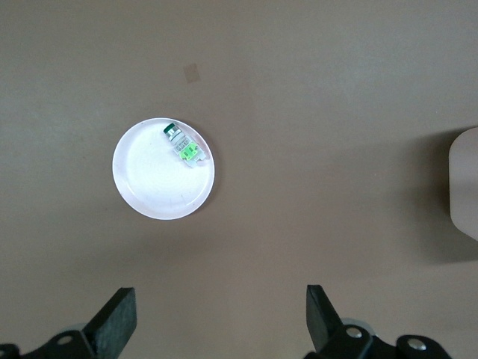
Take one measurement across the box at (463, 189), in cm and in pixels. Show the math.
Physical size ≈ 17.7 cm
Endpoints: (463, 132), (463, 232)
Apparent size = 232 - 132 = 100 px
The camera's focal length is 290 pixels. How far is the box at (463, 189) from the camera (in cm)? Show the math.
Distance = focal length × physical size / apparent size = 290 × 17.7 / 100 = 51.3 cm
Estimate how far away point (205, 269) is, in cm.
57.3
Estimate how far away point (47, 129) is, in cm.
53.1
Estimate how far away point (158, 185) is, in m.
0.544
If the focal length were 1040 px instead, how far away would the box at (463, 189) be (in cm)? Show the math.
Distance = focal length × physical size / apparent size = 1040 × 17.7 / 100 = 184.1 cm
